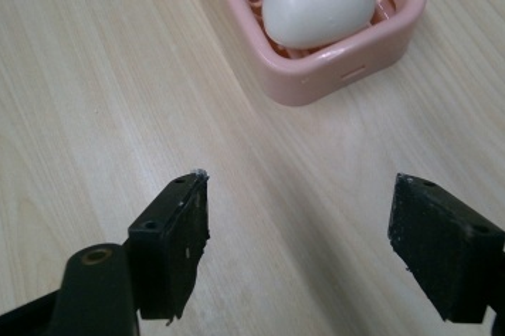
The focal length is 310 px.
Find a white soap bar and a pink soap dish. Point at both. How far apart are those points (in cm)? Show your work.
White soap bar: pixel (305, 24), depth ≈ 13.2 cm
Pink soap dish: pixel (300, 74), depth ≈ 13.8 cm
Gap across the image ≈ 2.0 cm
Depth gap = 13.8 - 13.2 = 0.6 cm
Straight-line distance = √(gap across the image² + depth gap²) = √(2.0² + 0.6²) = 2.1 cm
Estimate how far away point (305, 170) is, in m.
0.161
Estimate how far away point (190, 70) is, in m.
0.179
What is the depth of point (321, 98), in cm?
16.7
